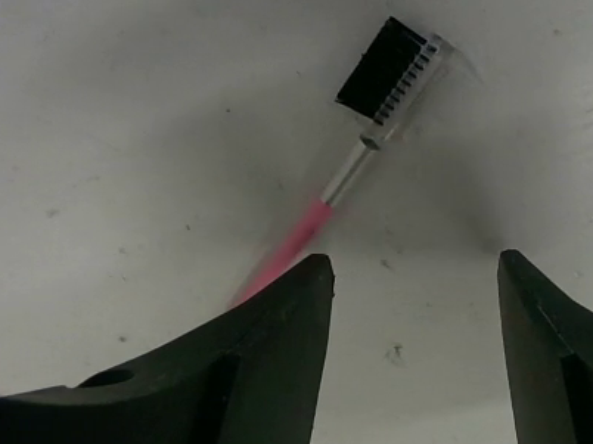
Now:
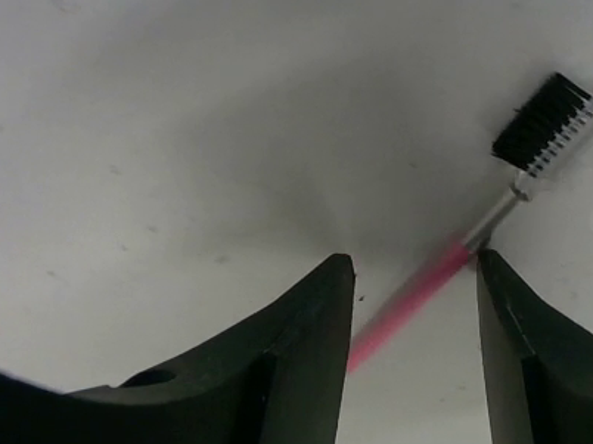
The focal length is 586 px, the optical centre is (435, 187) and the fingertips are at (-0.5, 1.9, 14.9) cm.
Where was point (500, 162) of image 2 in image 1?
[349, 111]
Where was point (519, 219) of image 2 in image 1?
[375, 169]
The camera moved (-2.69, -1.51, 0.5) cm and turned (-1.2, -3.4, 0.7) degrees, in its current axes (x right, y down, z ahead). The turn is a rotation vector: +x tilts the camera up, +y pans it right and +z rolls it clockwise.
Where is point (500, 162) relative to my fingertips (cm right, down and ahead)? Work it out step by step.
Match in image 1: (349, 111)
Lens distortion: small
With the camera's turn undone = (349, 111) rotated by (1.2, 3.4, -0.7) degrees = (383, 100)
Shift in x = 383 - 500 = -117 px
Pixels from centre = 383 - 435 = -52 px
Depth = (focal length * move right - pixels from centre * move ahead) / shift = (586 * (-2.69) - (-52) * 0.5) / (-117) = (-1576.34 - (-26)) / (-117) = -1550.34 / (-117) = 13.3 cm
Right of the camera = (x - centre x) * depth / focal length = (500 - 435) * 13.3 / 586 = 1.5 cm
Down from the camera = (y - centre y) * depth / focal length = (162 - 187) * 13.3 / 586 = -0.6 cm
From the fingertips = (right, down, depth) - fingertips = (1.5, -0.6, 13.3) - (-0.5, 1.9, 14.9) = (2.0, -2.5, -1.6) cm
If I closed now, would that point be between the fingertips? no
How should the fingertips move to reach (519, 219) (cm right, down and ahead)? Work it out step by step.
Match in image 1: (375, 169)
Lens distortion: small
With the camera's turn undone = (375, 169) rotated by (1.2, 3.4, -0.7) degrees = (410, 157)
Shift in x = 410 - 519 = -109 px
Pixels from centre = 410 - 435 = -25 px
Depth = (focal length * move right - pixels from centre * move ahead) / shift = (586 * (-2.69) - (-25) * 0.5) / (-109) = (-1576.34 - (-12.5)) / (-109) = -1563.84 / (-109) = 14.3 cm
Right of the camera = (x - centre x) * depth / focal length = (519 - 435) * 14.3 / 586 = 2.0 cm
Down from the camera = (y - centre y) * depth / focal length = (219 - 187) * 14.3 / 586 = 0.8 cm
From the fingertips = (right, down, depth) - fingertips = (2.0, 0.8, 14.3) - (-0.5, 1.9, 14.9) = (2.5, -1.1, -0.6) cm
If I closed now, would that point be between the fingertips? maybe
